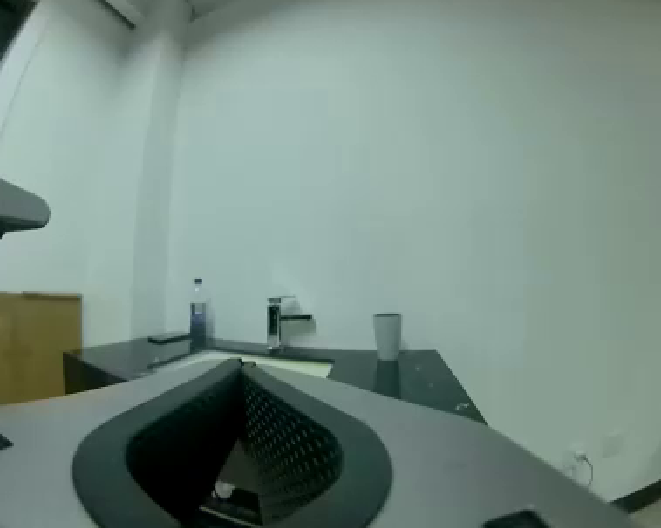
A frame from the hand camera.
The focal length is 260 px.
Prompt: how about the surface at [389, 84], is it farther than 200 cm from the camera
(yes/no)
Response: no

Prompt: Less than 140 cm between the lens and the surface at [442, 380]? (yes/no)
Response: yes

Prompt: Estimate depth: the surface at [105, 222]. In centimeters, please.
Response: 94.5 cm from the camera.

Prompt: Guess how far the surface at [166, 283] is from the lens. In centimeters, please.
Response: I'd estimate 110.4 cm.

